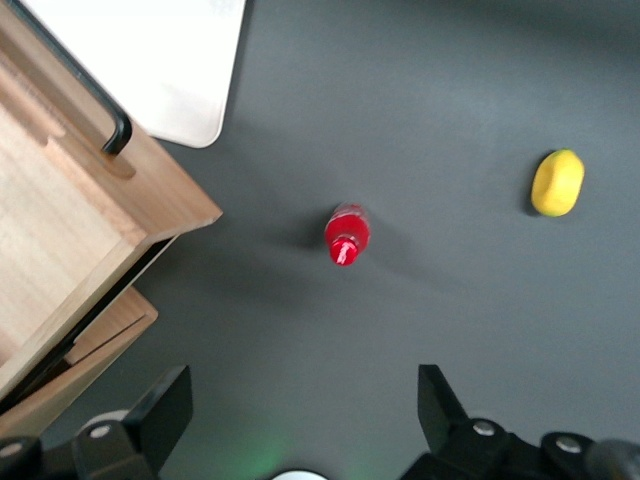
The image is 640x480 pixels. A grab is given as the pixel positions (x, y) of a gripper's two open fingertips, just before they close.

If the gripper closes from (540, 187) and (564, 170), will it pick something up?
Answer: No

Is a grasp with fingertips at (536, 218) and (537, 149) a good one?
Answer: No

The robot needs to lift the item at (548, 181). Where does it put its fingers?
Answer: [[552, 217], [553, 147]]

